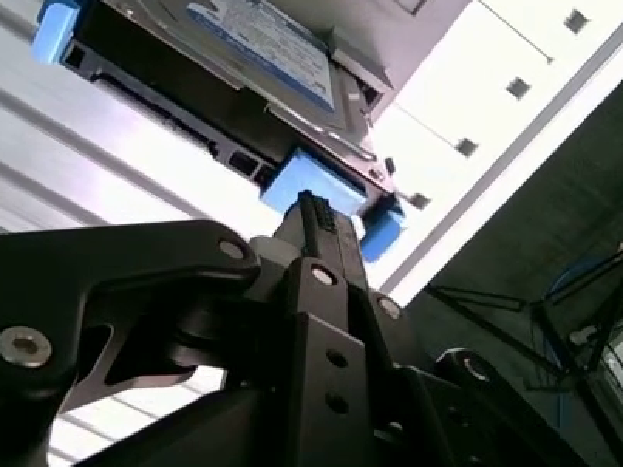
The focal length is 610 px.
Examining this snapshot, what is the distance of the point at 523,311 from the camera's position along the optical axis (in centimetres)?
133.8

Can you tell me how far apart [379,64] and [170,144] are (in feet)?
0.392

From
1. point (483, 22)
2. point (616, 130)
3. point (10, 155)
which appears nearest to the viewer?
point (483, 22)

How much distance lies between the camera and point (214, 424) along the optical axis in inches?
3.07

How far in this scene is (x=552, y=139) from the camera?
0.346 m

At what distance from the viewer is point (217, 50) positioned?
0.592ft

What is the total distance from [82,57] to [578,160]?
120.7cm

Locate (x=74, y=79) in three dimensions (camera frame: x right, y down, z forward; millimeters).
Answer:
(-125, -81, 320)

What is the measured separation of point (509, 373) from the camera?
1485mm

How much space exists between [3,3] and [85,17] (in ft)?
0.592

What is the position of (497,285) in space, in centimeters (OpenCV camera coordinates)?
(39.9, 11.4, 134.3)

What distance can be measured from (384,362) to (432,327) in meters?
1.342

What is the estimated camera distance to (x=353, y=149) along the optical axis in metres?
0.191

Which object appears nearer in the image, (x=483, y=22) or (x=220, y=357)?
(x=220, y=357)

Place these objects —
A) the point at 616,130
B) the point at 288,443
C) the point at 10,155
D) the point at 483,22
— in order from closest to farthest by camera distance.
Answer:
the point at 288,443 → the point at 483,22 → the point at 10,155 → the point at 616,130

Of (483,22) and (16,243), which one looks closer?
(16,243)

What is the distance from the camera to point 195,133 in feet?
0.580

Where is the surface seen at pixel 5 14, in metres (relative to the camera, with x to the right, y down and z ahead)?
(-0.154, -0.110, 0.303)

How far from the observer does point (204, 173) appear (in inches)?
13.69

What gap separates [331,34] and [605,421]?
1.012 meters

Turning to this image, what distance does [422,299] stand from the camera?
1365mm

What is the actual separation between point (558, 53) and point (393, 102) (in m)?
0.086

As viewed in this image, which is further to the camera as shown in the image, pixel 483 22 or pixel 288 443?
pixel 483 22
